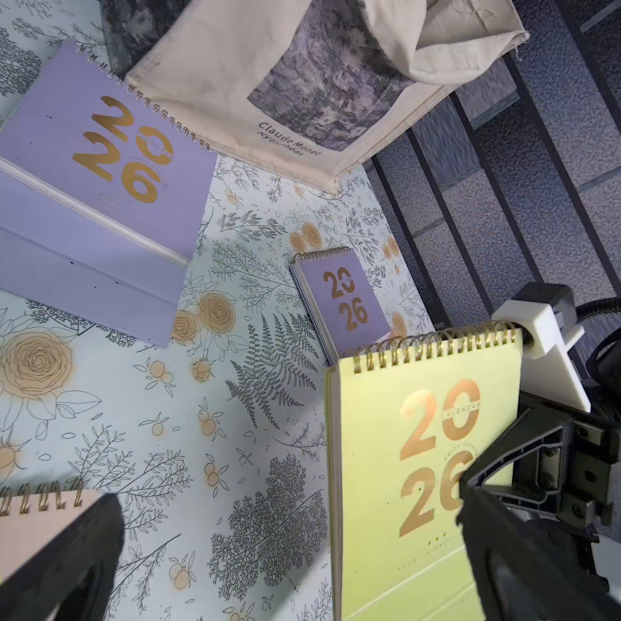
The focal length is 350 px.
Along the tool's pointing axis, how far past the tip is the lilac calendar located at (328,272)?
37.7 cm.
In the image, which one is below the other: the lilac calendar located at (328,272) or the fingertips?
The fingertips.
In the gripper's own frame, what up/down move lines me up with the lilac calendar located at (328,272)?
Down 8.4 cm.
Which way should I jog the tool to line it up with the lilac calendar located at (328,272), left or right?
Right.
